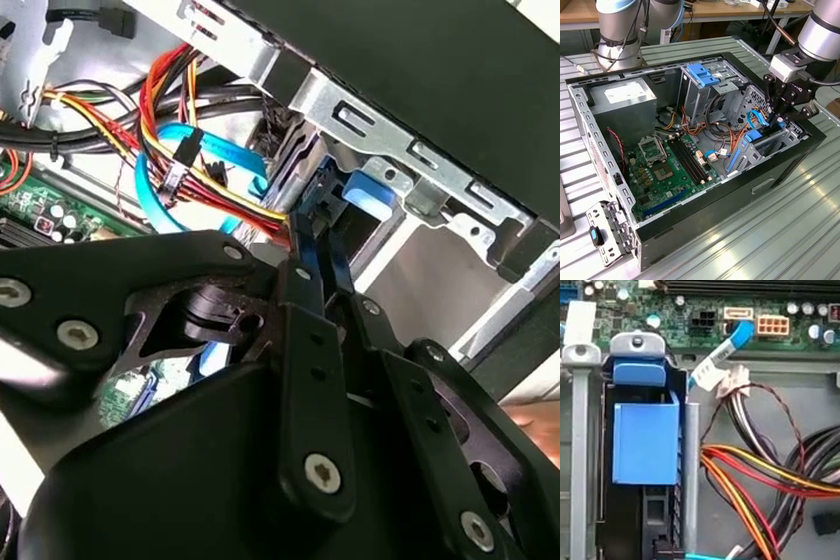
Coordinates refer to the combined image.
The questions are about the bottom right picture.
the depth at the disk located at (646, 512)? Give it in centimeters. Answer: The camera is 16.3 centimeters from the disk located at (646, 512).
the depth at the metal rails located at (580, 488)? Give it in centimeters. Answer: The camera is 15.6 centimeters from the metal rails located at (580, 488).
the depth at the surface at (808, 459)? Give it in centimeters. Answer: The camera is 27.4 centimeters from the surface at (808, 459).
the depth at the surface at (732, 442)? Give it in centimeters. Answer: The camera is 31.4 centimeters from the surface at (732, 442).
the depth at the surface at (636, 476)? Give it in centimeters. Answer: The camera is 15.6 centimeters from the surface at (636, 476).
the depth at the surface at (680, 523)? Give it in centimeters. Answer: The camera is 17.0 centimeters from the surface at (680, 523).
